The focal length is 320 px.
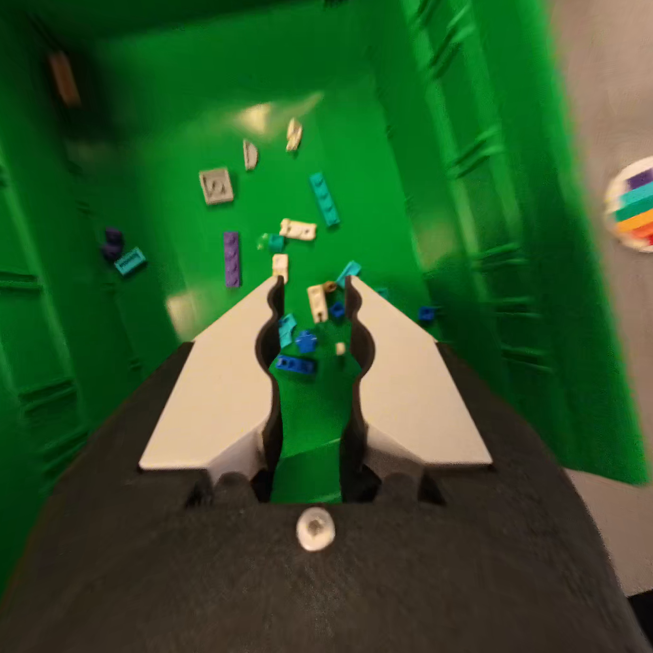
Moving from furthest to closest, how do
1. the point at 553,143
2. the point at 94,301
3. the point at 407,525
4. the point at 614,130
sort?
the point at 614,130 > the point at 94,301 > the point at 553,143 > the point at 407,525

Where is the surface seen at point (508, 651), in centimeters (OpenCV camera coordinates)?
(2.2, 4.0, 4.2)

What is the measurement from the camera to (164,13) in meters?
0.164

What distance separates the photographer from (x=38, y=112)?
154 millimetres

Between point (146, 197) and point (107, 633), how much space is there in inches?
7.70

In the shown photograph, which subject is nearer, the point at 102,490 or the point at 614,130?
the point at 102,490

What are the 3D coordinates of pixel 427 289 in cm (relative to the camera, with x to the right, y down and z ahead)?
(6.5, -2.5, 20.5)

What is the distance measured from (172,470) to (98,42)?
0.776ft

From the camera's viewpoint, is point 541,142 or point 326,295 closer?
point 541,142

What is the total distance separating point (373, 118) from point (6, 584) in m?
0.260

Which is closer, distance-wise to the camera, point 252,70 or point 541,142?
point 541,142

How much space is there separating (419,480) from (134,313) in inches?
7.15

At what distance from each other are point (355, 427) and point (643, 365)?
0.266 meters

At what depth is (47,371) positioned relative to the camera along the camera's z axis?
12.7 cm

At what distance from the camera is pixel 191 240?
0.607 ft

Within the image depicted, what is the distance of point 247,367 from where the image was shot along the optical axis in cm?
8.6

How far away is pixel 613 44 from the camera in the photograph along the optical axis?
21.0 centimetres

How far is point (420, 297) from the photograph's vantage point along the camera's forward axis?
20.6 cm

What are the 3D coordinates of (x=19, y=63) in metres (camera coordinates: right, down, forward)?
(-0.153, -0.132, 0.148)

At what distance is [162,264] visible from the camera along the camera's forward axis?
7.25 inches

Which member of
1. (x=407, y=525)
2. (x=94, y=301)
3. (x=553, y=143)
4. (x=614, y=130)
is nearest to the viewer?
(x=407, y=525)

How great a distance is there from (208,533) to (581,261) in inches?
5.24

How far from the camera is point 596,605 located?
49 mm
